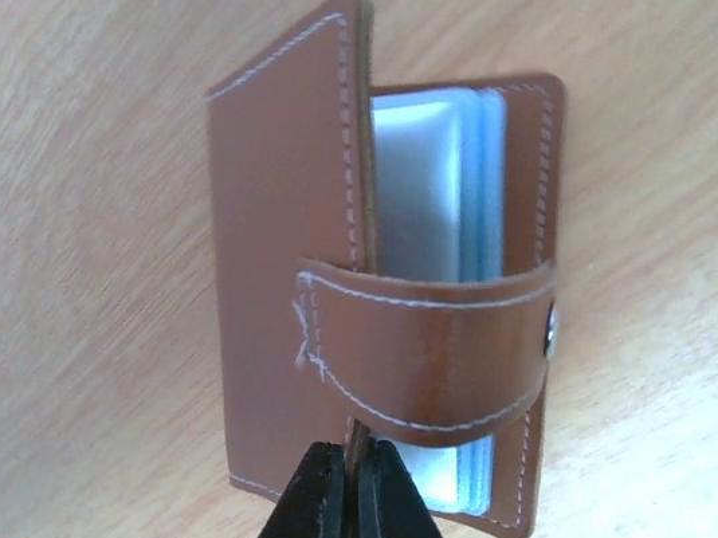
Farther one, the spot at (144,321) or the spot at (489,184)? The spot at (144,321).
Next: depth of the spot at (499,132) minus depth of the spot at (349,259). 3.4 cm.
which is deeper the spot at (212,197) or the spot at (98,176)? The spot at (98,176).
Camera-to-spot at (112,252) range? 16.0 cm.
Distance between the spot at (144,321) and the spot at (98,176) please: 4.6 cm.
